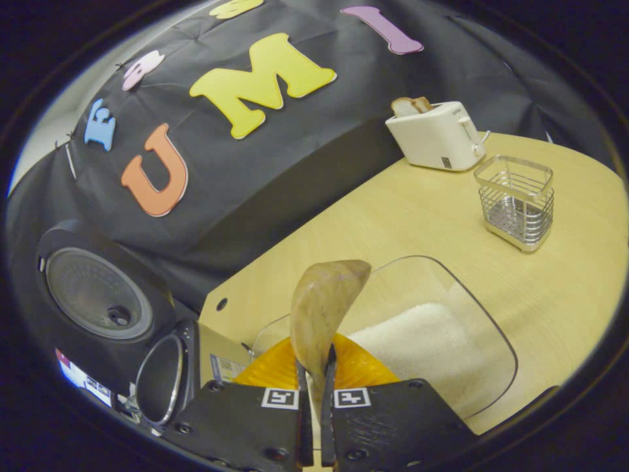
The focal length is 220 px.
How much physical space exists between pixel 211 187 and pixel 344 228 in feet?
1.408

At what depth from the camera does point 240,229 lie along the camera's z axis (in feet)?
2.284

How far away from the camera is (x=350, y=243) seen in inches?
18.06

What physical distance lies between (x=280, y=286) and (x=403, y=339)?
32.9 cm

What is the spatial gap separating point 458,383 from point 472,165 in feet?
1.533

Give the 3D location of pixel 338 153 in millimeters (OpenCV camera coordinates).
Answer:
(69, -271, 578)

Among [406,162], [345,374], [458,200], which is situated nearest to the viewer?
[345,374]

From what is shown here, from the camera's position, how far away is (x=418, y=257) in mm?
314

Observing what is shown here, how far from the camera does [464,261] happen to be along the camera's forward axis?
0.823 ft

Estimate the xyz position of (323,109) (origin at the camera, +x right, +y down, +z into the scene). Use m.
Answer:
(0.026, -0.398, 0.504)

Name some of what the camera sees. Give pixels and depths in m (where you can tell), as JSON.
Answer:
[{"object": "wooden spoon", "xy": [322, 307]}, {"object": "white rice", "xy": [419, 344], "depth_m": 0.198}, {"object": "clear rice container", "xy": [405, 275]}, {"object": "open cooker", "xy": [166, 377]}, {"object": "wooden table", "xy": [419, 216], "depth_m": 0.392}, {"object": "white toaster", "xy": [435, 134], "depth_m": 0.364}]

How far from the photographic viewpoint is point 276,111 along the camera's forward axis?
0.505 m

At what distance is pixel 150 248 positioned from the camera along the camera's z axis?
2.275 ft

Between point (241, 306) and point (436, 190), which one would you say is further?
point (241, 306)

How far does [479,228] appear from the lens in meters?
0.275

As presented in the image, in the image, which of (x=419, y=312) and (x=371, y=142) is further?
(x=371, y=142)

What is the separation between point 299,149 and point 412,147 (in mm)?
307

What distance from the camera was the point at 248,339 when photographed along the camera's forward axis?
1.267ft
